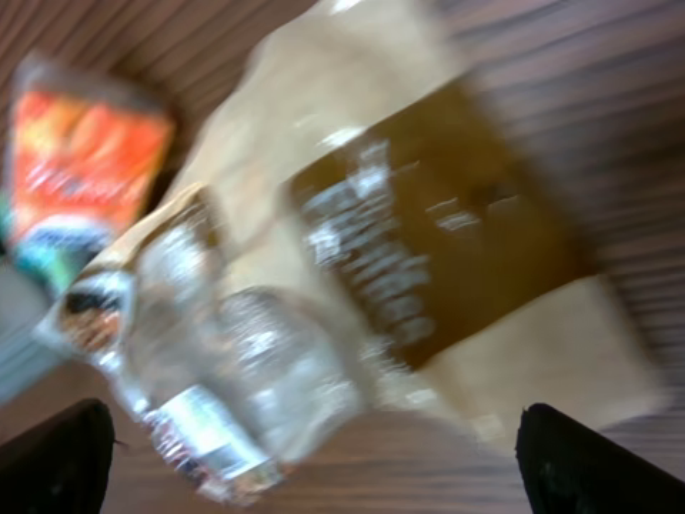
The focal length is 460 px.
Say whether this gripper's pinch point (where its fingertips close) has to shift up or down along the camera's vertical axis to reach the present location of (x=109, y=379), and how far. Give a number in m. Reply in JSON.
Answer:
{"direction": "down", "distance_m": 0.044}

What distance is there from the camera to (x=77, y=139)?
0.581 ft

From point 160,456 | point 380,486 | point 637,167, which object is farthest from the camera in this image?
point 160,456

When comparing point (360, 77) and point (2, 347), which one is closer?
point (360, 77)

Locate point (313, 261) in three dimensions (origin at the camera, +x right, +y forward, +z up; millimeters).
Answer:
(-10, 157, -2)

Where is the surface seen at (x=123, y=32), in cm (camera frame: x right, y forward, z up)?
(-9.1, 18.7, 9.4)

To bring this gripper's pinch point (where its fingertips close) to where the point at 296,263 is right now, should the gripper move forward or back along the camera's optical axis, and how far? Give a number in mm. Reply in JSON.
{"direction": "forward", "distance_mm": 65}

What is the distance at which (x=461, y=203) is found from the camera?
0.463ft

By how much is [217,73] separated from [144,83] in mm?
40

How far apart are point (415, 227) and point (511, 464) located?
10.2cm

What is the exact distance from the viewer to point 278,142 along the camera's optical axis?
0.502ft

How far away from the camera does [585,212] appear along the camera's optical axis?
0.136 m

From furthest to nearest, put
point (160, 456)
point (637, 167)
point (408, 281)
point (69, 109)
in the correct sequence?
point (160, 456), point (69, 109), point (408, 281), point (637, 167)

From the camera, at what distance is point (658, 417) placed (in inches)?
5.80

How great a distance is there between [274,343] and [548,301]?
0.093 m

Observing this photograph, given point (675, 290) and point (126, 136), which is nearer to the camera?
point (675, 290)

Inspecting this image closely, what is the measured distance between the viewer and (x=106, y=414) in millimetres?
93

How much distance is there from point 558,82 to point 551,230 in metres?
0.041

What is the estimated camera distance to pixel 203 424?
19.6 cm

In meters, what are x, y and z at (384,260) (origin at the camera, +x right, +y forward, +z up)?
(0.013, 0.149, -0.001)

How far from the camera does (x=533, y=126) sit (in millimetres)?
134

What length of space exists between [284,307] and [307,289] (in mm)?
11

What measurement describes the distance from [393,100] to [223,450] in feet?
0.517

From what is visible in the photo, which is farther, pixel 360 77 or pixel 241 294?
pixel 241 294

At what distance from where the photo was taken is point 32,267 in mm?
239

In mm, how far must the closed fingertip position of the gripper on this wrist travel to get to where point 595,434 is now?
50

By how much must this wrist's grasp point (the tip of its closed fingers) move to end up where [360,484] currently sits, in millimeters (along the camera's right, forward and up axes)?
(13, 123, -73)
